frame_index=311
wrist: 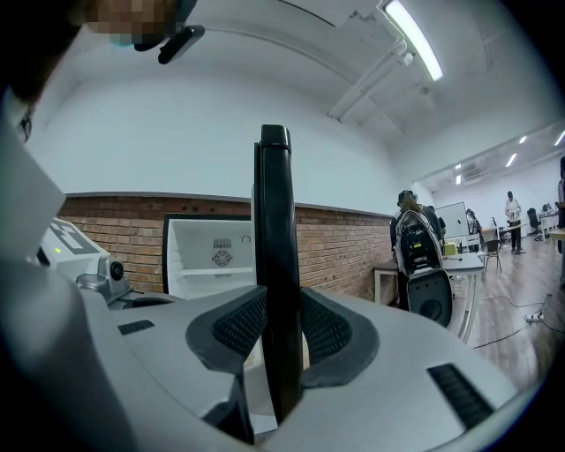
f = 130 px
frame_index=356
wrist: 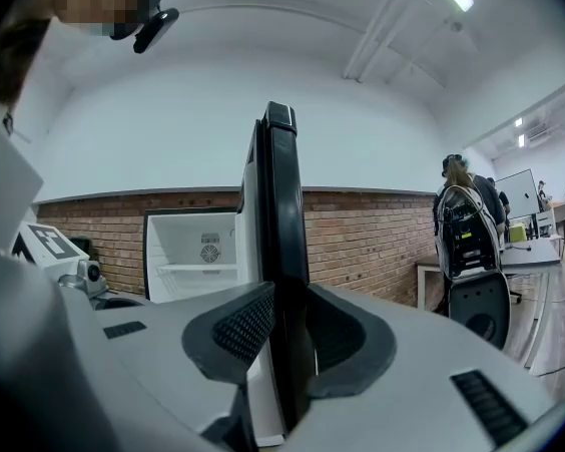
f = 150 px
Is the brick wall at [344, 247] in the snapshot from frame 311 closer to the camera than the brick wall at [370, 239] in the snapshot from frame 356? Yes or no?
No.
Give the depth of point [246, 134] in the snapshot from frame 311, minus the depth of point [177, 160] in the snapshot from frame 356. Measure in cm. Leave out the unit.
13.7
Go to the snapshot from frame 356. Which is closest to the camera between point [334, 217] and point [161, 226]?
point [161, 226]
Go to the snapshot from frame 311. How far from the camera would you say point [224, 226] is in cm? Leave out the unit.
52.4
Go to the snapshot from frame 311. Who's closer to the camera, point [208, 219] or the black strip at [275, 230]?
black strip at [275, 230]
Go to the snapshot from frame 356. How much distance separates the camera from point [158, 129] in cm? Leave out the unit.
78.2
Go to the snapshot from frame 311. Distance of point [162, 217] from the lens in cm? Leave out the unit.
71.0
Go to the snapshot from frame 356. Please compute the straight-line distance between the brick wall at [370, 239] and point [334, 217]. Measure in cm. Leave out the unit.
36.3
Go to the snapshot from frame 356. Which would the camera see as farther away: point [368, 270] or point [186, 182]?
point [368, 270]
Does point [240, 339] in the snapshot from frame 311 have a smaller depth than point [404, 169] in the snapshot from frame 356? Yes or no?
Yes.
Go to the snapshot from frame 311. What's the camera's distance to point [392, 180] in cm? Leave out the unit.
192.7
